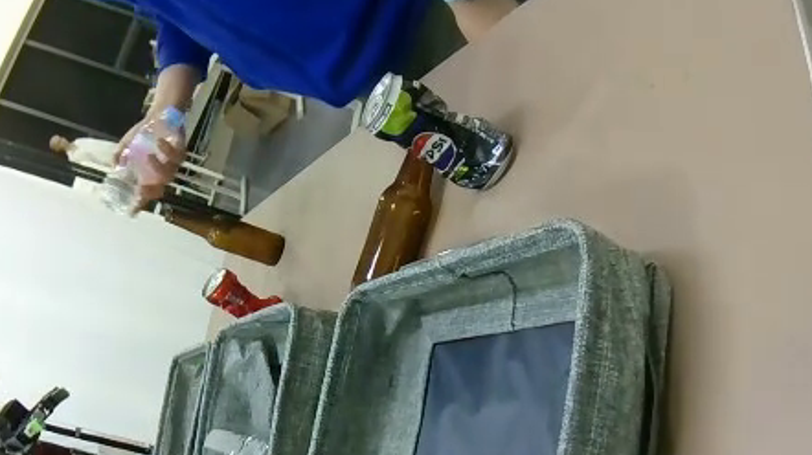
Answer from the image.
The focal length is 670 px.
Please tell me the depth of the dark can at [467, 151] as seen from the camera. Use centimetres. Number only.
54.7
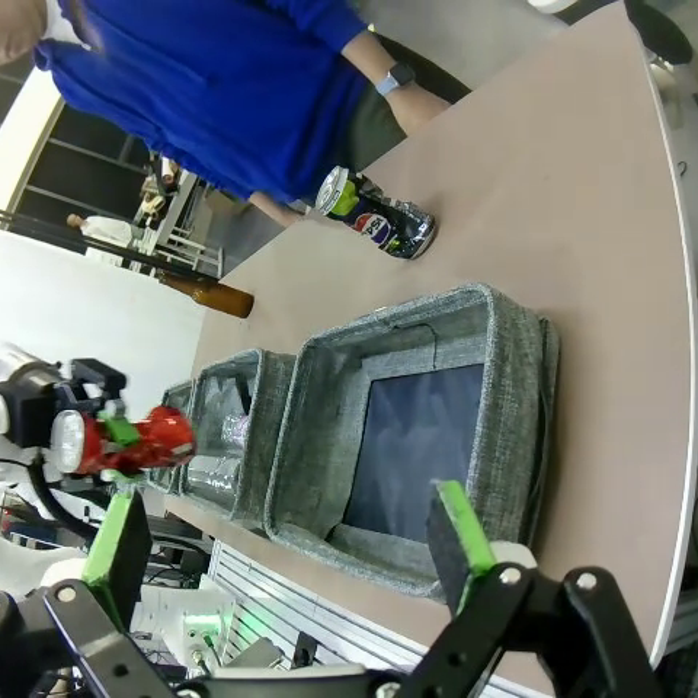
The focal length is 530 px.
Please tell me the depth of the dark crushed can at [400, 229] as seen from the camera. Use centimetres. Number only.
54.7
